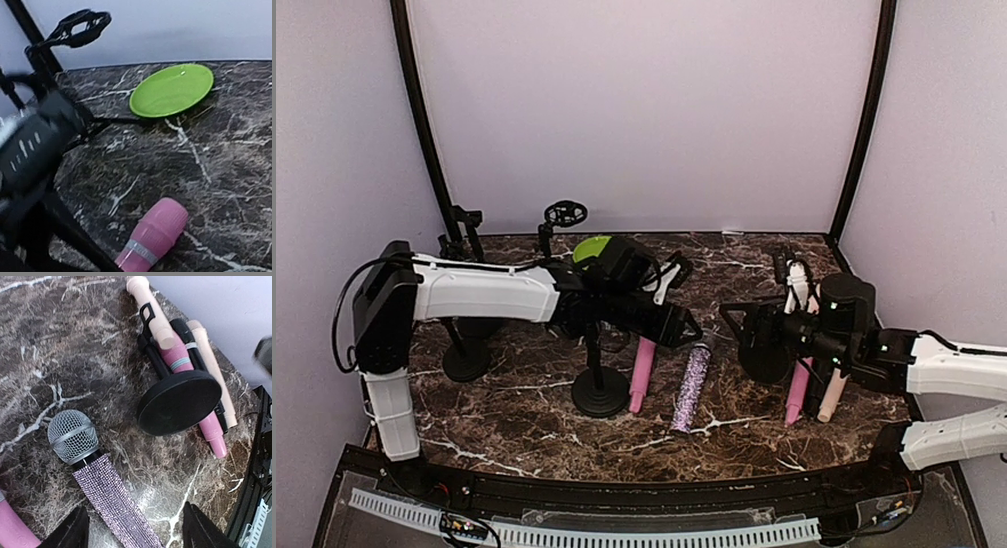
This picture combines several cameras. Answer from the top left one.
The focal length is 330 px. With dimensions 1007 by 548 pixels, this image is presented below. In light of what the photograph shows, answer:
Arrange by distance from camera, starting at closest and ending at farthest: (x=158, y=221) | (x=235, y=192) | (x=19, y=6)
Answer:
(x=158, y=221)
(x=235, y=192)
(x=19, y=6)

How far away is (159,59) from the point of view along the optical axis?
72.9 cm

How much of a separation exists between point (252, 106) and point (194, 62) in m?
0.23

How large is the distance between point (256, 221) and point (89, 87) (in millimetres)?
511

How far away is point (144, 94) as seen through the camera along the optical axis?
23.20 inches

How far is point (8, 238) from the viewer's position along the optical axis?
0.16m

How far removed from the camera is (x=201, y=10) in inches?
22.85

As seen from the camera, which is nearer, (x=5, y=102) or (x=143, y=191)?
(x=143, y=191)

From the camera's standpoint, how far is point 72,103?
0.16m

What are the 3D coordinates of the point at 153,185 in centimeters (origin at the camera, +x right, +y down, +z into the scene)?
(2.3, 6.5, 42.7)

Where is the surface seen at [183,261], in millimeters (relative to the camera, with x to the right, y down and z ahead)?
(50, 132, 325)

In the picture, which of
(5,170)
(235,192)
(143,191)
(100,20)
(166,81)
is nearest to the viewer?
(5,170)

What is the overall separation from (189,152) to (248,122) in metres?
0.10

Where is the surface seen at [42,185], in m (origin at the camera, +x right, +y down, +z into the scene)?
(-0.061, 0.032, 0.208)

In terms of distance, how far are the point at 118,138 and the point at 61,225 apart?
339mm

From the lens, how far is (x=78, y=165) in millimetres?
531

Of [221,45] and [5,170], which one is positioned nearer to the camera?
[5,170]

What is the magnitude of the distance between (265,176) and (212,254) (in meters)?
0.12

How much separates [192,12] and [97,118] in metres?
0.27

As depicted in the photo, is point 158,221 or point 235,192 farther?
point 235,192

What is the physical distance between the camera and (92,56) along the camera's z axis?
2.753 feet

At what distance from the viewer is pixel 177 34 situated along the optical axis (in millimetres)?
650

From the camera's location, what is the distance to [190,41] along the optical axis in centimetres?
64.4
